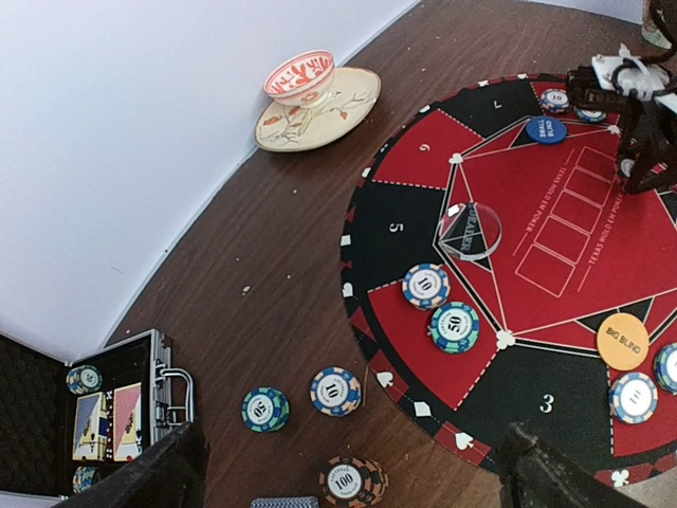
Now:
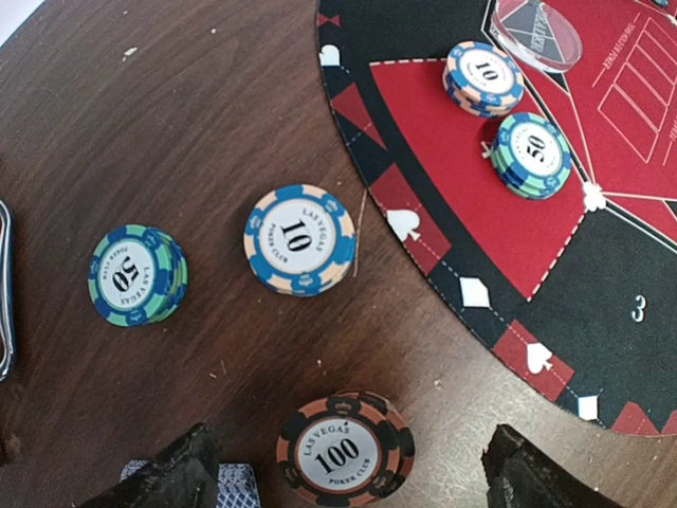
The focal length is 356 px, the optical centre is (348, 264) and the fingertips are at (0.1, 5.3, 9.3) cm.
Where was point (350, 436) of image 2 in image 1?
[349, 472]
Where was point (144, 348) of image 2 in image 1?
[269, 443]
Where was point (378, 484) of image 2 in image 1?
[361, 495]
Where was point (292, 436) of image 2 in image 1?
[325, 472]
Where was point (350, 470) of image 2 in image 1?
[349, 488]
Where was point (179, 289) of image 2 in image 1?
[284, 415]
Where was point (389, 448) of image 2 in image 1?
[365, 478]
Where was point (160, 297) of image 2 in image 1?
[275, 419]
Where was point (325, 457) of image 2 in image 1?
[339, 482]
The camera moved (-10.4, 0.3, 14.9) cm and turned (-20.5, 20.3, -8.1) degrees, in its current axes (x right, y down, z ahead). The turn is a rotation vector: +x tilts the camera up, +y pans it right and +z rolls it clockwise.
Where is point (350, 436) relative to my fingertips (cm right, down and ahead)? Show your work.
In image 1: (349, 472)
Lens distortion: significant, but it mostly cancels in the depth
Corrected for the turn = (349, 472) rotated by (20.5, -20.3, 8.1) degrees = (205, 323)
Shift in x = 205 − 350 = -145 px
Pixels from centre = 205 − 348 = -143 px
Depth = (focal length × move right − pixels from centre × move ahead) ÷ shift = (356 × (-10.4) − (-143) × 14.9) ÷ (-145) = (-3702.4 − (-2130.7)) ÷ (-145) = -1571.7 ÷ (-145) = 10.8 cm
Right of the camera ≈ 0.1 cm
Down from the camera ≈ 5.7 cm
From the fingertips = (right, down, depth) − fingertips = (0.1, 5.7, 10.8) − (0.1, 5.3, 9.3) = (0.0, 0.4, 1.5) cm
Between the fingers? maybe
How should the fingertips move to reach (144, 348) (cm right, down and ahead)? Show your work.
In image 1: (269, 443)
Lens distortion: too large to triangulate
Depth by eye ≈ 13.6 cm
Right of the camera ≈ -8.9 cm
Down from the camera ≈ 3.7 cm
From the fingertips = (right, down, depth) − fingertips = (-8.9, 3.7, 13.6) − (0.1, 5.3, 9.3) = (-9.0, -1.6, 4.3) cm
Between the fingers? no
